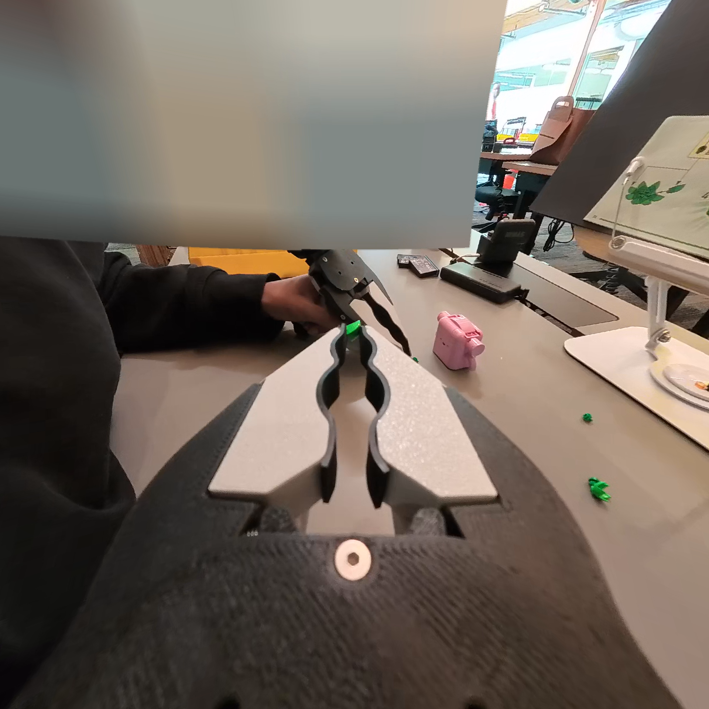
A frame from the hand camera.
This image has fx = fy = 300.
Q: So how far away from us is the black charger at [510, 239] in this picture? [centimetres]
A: 58.7 centimetres
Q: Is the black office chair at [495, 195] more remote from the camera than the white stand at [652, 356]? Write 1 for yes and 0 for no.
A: 1
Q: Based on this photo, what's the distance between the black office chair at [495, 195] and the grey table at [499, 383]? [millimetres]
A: 2789 millimetres
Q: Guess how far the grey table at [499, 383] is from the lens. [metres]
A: 0.335 metres
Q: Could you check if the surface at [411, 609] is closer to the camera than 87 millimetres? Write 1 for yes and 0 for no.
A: 1
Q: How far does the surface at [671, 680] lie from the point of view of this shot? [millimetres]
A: 156 millimetres
